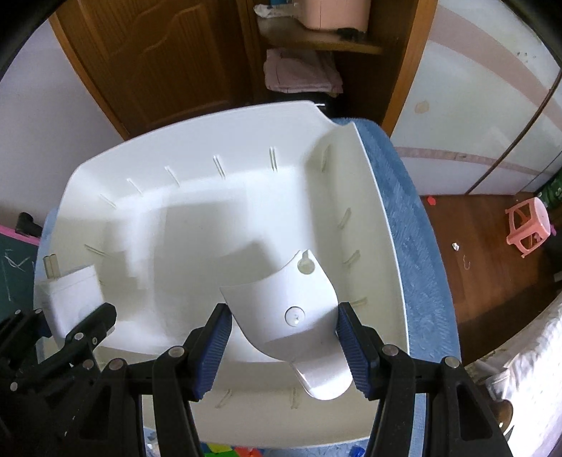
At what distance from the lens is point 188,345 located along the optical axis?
0.243 ft

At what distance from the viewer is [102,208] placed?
22.2 centimetres

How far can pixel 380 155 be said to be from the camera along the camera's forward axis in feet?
0.803

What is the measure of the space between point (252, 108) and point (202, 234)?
13.2 cm

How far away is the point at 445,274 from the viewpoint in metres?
0.182

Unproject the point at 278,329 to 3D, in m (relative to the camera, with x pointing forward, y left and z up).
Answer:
(0.101, 0.001, -0.049)

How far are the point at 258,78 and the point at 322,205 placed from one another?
100.3 centimetres

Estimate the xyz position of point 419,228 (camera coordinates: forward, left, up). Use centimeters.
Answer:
(20.4, -14.7, 0.3)

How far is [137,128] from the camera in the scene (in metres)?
1.028

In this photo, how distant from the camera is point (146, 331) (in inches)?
7.07

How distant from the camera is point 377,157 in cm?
24.3

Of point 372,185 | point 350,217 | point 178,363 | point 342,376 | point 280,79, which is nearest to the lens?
point 178,363

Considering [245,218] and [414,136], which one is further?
[414,136]

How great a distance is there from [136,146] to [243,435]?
0.254 meters

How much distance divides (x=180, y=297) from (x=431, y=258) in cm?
25.8

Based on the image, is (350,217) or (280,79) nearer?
(350,217)

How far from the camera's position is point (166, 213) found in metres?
0.231

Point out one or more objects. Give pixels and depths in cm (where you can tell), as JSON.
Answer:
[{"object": "tray", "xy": [197, 122], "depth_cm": 17.0}, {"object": "colourful puzzle cube", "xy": [223, 455]}, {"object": "charger", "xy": [72, 302]}]
